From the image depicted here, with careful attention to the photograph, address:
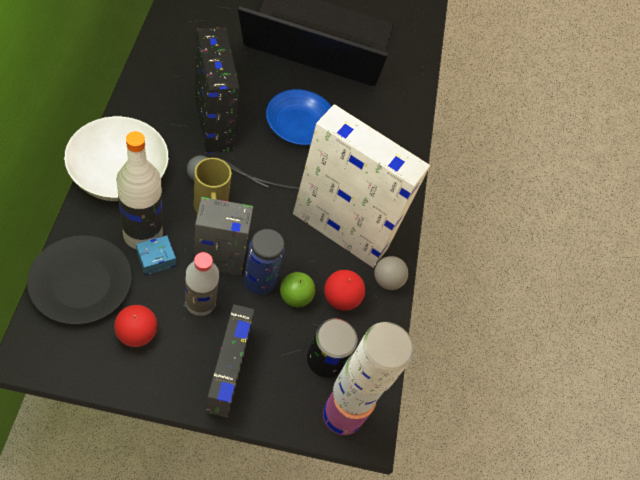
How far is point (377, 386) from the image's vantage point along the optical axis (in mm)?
1047

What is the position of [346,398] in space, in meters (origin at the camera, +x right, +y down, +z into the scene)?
(0.042, 0.252, 1.131)

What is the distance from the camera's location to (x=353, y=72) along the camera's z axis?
1.65m

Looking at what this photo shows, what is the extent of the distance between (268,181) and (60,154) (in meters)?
0.61

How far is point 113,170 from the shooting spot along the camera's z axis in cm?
145.6

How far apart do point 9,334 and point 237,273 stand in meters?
0.42

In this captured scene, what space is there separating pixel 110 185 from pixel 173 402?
470 mm

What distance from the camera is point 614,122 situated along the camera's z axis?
9.550 feet

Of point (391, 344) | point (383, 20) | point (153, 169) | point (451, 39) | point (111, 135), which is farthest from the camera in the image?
point (451, 39)

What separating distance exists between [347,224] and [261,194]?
21.3 cm

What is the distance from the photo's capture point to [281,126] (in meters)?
1.59

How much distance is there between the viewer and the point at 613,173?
2.77 meters

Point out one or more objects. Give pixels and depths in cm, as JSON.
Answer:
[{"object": "ball", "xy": [391, 273], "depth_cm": 137.9}, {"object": "can", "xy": [331, 347], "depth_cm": 122.7}]

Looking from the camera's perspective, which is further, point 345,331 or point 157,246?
point 157,246

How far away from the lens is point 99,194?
1.35 meters

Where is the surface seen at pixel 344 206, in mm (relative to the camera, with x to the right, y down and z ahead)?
(47, -64, 1357)

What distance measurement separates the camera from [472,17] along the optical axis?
308.7 centimetres

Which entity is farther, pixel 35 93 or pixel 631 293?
pixel 631 293
